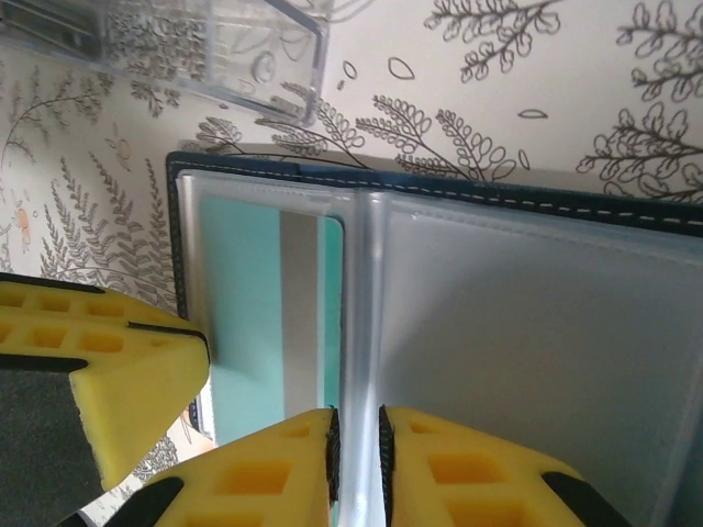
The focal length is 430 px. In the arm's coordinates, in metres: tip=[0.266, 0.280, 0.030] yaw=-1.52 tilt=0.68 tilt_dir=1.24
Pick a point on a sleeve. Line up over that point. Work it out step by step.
Sleeve: pixel (363, 309)
Going straight down, the gripper lands at: (395, 398)
Error right in the picture ≈ -0.009 m
Error up in the picture ≈ 0.021 m
Picture right, in the arm's axes = (cos(yaw), sin(yaw)) = (cos(-1.52), sin(-1.52)) = (0.051, -0.999)
Picture up, in the arm's axes = (-sin(yaw), cos(yaw)) = (0.999, 0.051)
Move = error right × picture right + error up × picture up = -0.009 × (0.051, -0.999) + 0.021 × (0.999, 0.051) = (0.021, 0.010) m
Target = tip + move = (0.266, 0.280) + (0.021, 0.010) = (0.287, 0.290) m
Length of the move = √(0.021² + 0.010²) = 0.023 m
Lined up before moving (within 0.02 m)? 0.023 ≥ 0.02, so no
